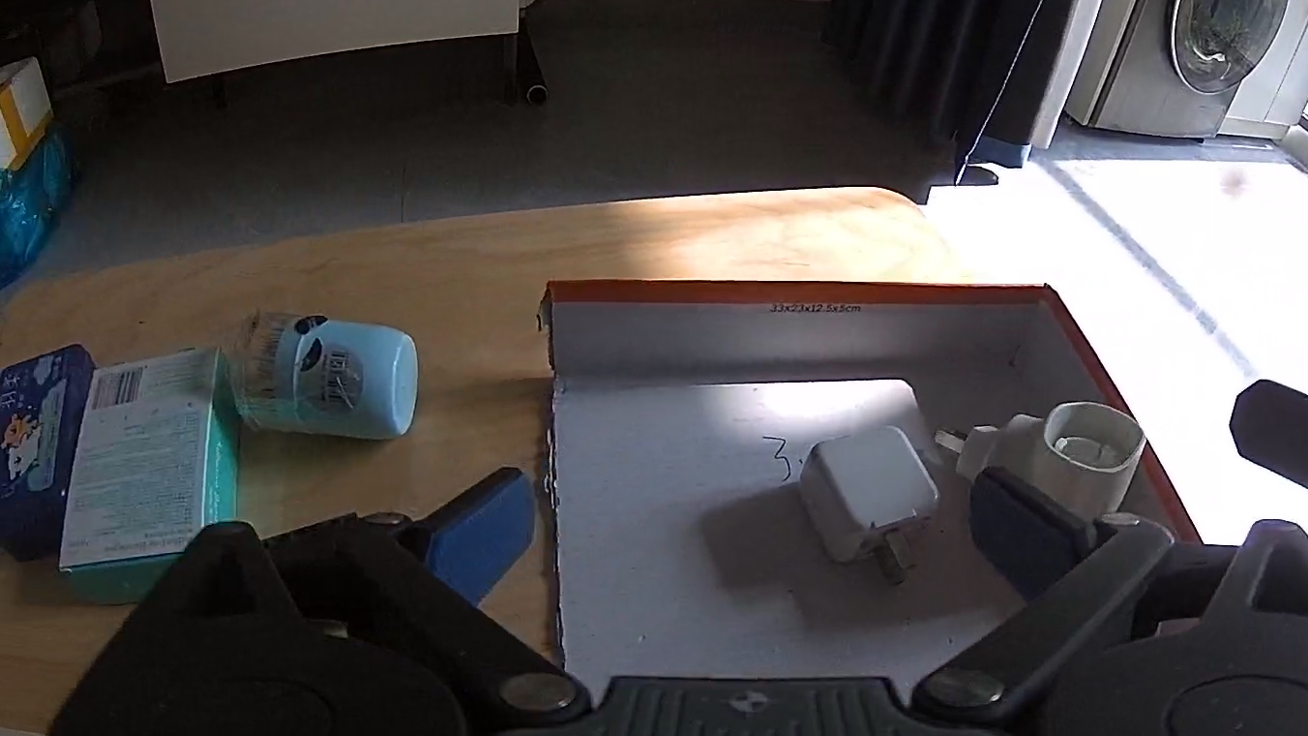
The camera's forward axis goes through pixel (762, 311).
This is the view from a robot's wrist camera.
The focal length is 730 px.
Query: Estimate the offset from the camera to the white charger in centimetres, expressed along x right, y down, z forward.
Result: (3.8, 6.2, 24.2)
